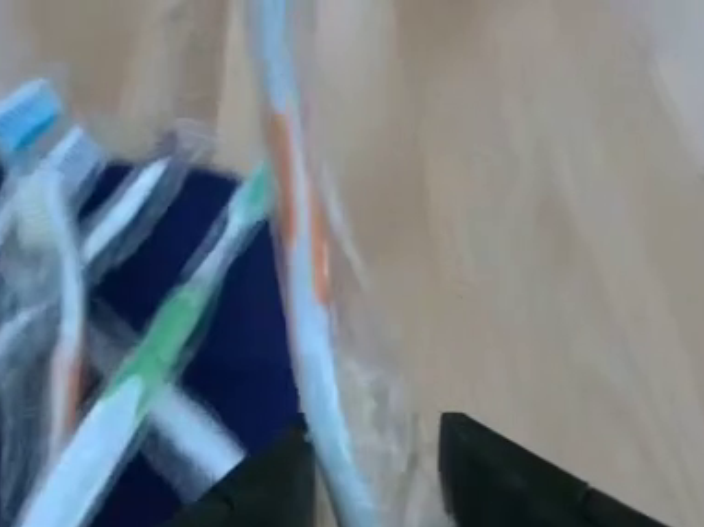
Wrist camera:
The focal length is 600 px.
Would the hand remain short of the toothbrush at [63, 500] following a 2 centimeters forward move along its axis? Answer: yes
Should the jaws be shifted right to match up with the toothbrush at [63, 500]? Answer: no
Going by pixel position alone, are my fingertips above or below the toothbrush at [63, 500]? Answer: above
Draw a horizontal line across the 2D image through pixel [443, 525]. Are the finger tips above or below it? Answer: above
